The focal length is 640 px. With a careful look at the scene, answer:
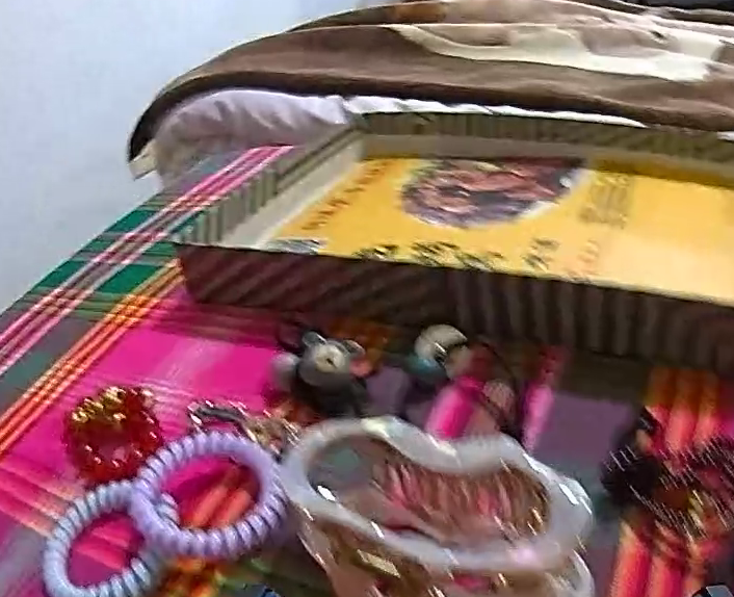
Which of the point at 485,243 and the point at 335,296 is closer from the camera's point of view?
the point at 335,296

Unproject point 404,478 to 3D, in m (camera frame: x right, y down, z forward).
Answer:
(0.010, 0.049, 0.170)

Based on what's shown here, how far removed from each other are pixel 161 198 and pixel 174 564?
37.6 cm

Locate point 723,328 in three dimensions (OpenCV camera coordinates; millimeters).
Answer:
(134, 7, 216)

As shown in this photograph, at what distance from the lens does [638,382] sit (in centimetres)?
23.1

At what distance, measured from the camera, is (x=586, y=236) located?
0.332 metres

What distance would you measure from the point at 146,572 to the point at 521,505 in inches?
4.68

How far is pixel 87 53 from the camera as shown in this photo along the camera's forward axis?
143.6 centimetres

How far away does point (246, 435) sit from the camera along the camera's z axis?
0.780 ft

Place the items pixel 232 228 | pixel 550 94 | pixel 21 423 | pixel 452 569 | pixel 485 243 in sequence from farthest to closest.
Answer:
pixel 550 94
pixel 232 228
pixel 485 243
pixel 21 423
pixel 452 569

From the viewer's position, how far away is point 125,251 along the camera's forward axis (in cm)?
42.7

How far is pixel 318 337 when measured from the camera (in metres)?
0.254

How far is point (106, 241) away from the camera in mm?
450

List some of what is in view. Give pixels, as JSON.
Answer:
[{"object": "glossy white-rimmed glass dish", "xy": [444, 535]}]

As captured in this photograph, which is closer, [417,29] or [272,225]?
[272,225]

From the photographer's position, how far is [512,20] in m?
1.197

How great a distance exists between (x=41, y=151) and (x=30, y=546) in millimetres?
1428

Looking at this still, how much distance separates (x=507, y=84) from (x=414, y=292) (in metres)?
0.644
